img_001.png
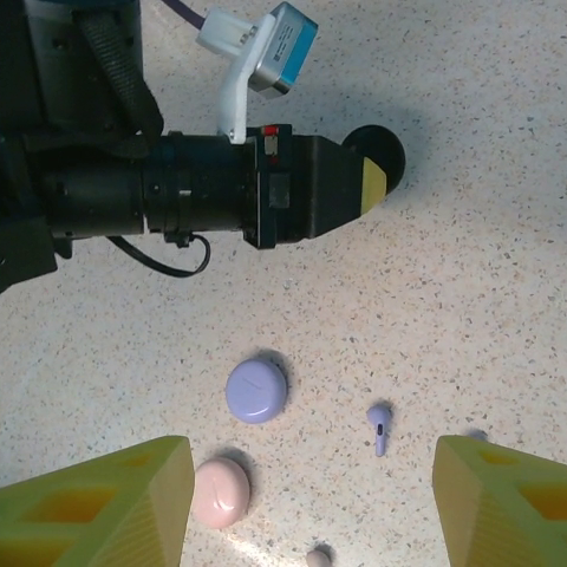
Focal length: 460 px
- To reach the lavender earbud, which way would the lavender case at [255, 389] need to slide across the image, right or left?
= right
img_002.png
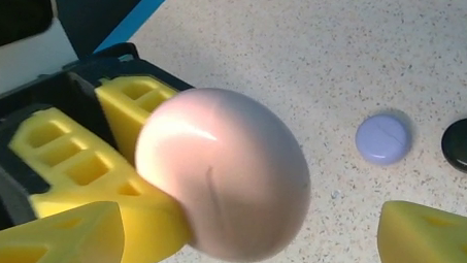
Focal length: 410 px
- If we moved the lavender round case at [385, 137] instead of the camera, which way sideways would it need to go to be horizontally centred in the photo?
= left
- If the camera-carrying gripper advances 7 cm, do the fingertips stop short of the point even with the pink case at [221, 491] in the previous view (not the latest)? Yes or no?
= yes
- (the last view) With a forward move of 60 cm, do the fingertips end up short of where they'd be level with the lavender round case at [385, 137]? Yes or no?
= no
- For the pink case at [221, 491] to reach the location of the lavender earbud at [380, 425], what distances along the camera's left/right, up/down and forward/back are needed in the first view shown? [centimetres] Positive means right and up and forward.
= [11.1, 5.8, -3.2]
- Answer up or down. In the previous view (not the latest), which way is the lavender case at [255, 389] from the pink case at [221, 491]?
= up
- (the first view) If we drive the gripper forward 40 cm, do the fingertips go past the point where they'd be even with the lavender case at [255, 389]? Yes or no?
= yes
